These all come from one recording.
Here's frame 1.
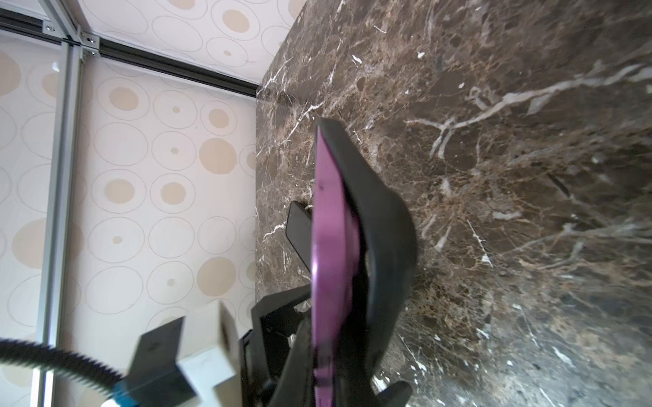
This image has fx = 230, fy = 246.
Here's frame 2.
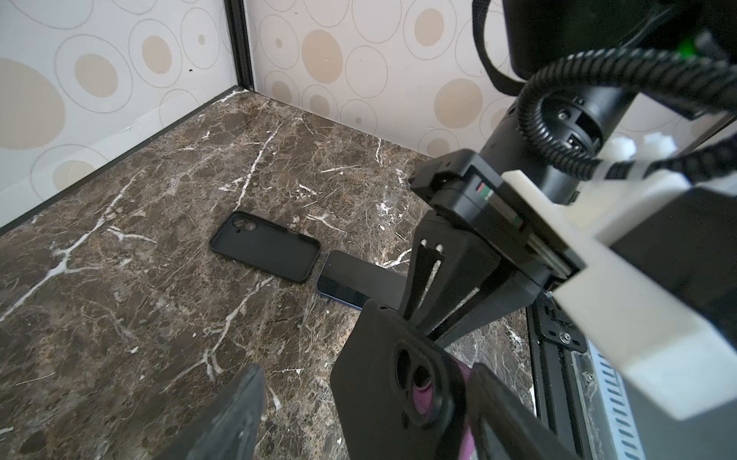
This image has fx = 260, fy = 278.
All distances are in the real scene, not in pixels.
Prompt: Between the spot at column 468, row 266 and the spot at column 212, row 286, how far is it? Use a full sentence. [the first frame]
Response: The Euclidean distance from the spot at column 212, row 286 to the spot at column 468, row 266 measures 26.7 inches.

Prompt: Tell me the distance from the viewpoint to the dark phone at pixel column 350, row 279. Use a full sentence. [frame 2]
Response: The dark phone at pixel column 350, row 279 appears at a camera distance of 14.6 inches.

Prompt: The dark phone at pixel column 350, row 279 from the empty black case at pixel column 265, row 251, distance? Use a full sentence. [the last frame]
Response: A string stretched from the dark phone at pixel column 350, row 279 to the empty black case at pixel column 265, row 251 would measure 5.1 inches.

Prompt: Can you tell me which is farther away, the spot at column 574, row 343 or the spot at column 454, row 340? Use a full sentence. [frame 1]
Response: Given the spot at column 574, row 343 and the spot at column 454, row 340, the farther one from the lens is the spot at column 454, row 340.

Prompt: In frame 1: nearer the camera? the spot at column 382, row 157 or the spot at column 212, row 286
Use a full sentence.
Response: Of the spot at column 382, row 157 and the spot at column 212, row 286, nearest the camera position is the spot at column 382, row 157.

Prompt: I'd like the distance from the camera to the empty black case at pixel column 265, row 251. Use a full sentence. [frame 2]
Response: The estimated depth of the empty black case at pixel column 265, row 251 from the camera is 14.8 inches.

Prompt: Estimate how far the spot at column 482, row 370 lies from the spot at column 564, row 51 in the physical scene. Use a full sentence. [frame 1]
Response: The direct distance between the spot at column 564, row 51 and the spot at column 482, row 370 works out to 7.9 inches.

